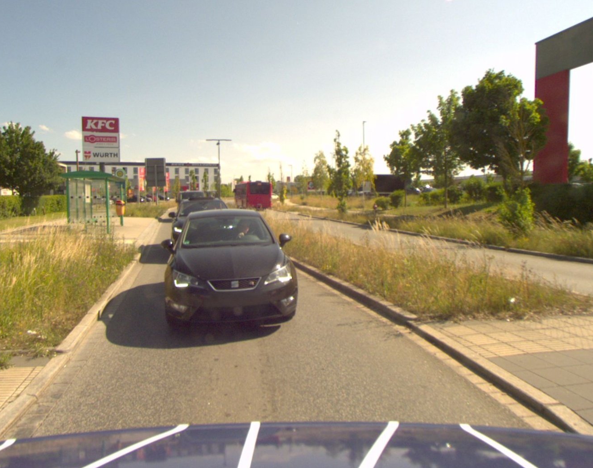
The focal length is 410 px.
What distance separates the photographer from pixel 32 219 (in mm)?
23599

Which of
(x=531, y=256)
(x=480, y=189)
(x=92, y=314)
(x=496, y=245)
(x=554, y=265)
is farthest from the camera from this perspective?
(x=480, y=189)

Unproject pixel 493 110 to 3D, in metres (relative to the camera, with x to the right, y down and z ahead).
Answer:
(10.24, -6.60, 22.60)

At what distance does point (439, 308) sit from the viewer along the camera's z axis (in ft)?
17.5

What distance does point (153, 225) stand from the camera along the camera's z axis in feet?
72.3

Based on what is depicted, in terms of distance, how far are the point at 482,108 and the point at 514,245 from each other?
13000 millimetres

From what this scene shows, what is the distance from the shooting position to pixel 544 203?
19841 millimetres

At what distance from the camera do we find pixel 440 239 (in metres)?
16.8

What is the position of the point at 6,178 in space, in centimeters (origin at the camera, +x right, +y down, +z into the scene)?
(-1956, -373, 2535)

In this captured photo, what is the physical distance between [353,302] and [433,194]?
3084cm

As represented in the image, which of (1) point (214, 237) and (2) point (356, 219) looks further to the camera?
(2) point (356, 219)

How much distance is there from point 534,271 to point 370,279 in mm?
5118

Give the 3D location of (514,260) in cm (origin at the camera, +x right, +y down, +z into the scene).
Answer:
(594, 72, 1208)

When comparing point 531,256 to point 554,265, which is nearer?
point 554,265

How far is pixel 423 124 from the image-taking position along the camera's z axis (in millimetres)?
29623

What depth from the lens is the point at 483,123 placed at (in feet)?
75.3

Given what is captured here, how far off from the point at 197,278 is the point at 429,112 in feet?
90.3

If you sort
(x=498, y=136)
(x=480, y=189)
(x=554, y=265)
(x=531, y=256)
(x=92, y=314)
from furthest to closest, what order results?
(x=480, y=189)
(x=498, y=136)
(x=531, y=256)
(x=554, y=265)
(x=92, y=314)

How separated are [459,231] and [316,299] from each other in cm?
1081

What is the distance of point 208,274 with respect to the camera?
15.9ft

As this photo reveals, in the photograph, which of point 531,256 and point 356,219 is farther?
point 356,219

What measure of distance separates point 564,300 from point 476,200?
98.1ft

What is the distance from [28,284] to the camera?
6.63 meters
